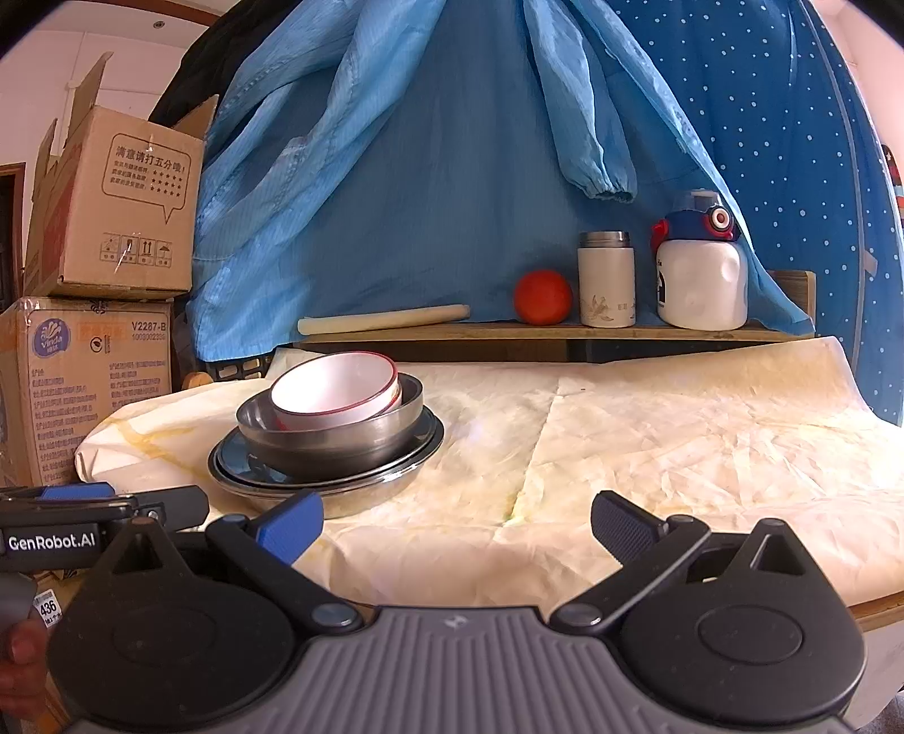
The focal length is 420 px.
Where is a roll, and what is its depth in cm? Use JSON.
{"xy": [385, 318], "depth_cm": 55.3}
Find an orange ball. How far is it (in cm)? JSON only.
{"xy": [543, 296], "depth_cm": 48.1}
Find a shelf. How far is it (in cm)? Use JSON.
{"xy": [554, 332], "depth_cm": 48.0}
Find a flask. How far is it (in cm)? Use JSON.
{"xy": [606, 279], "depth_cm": 44.0}
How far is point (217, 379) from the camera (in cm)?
50.7
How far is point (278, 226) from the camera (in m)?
0.469
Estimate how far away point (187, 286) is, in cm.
40.1
